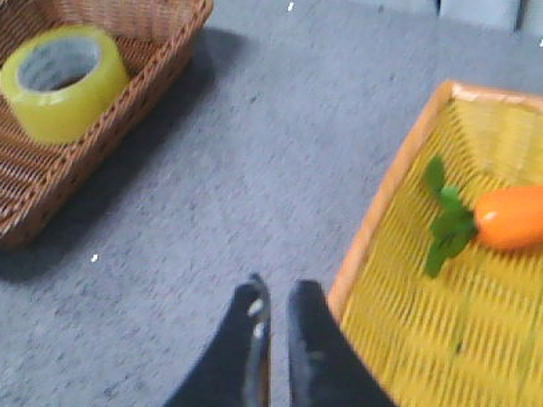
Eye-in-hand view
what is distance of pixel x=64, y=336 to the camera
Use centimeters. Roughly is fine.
roughly 48 centimeters
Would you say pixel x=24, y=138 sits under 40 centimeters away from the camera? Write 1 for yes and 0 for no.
0
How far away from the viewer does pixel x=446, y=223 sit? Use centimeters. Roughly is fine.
roughly 44 centimeters
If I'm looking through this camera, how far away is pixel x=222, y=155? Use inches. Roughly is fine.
roughly 23 inches
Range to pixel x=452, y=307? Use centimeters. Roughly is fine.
roughly 45 centimeters
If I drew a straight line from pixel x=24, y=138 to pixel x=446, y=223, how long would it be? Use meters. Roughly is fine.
roughly 0.40 meters
